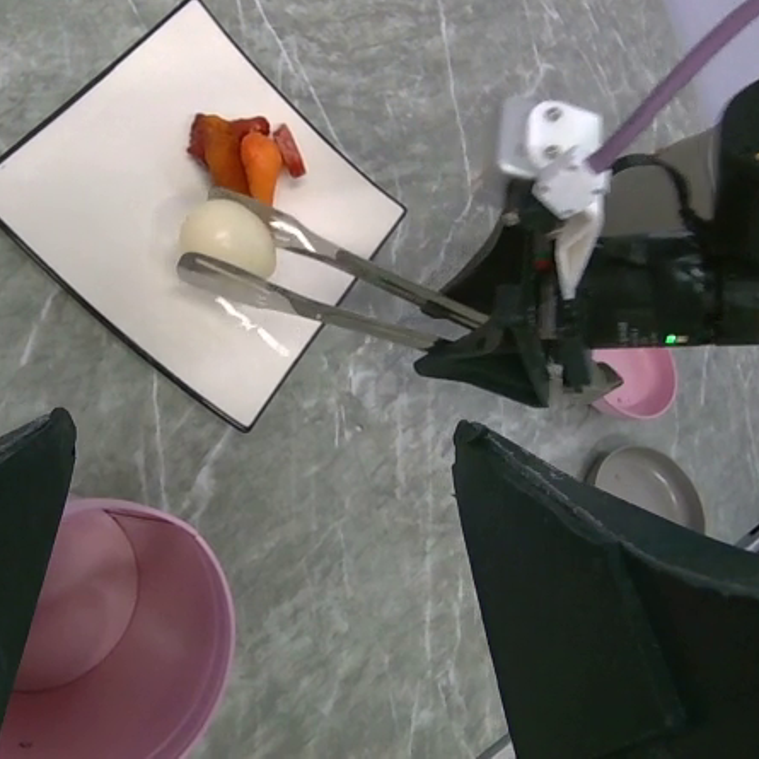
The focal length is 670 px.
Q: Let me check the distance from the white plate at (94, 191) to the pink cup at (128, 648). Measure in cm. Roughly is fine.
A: 26 cm.
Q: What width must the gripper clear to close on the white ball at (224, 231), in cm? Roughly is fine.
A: 3 cm.
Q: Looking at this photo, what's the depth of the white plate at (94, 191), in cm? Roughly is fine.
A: 41 cm.
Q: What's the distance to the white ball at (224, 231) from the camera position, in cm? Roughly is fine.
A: 39 cm.
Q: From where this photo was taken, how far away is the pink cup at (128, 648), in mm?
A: 356 mm.
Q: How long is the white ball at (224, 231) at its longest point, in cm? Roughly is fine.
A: 6 cm.
